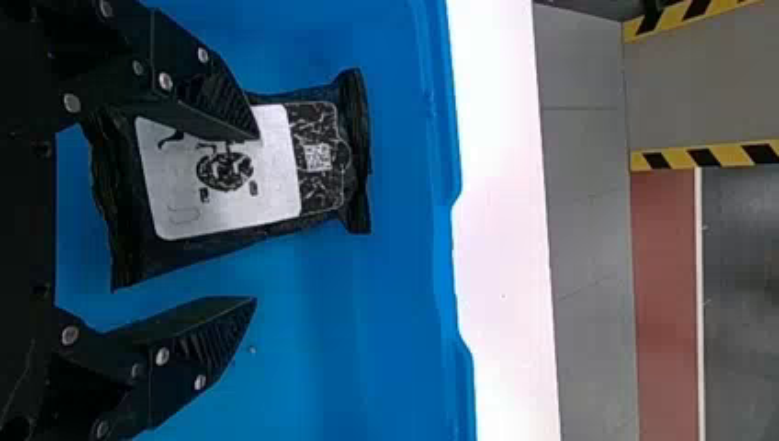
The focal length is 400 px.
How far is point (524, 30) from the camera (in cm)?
34.4
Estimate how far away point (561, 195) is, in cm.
168.8
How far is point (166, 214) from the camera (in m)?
0.177
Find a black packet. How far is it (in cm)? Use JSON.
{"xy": [326, 111], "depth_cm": 21.7}
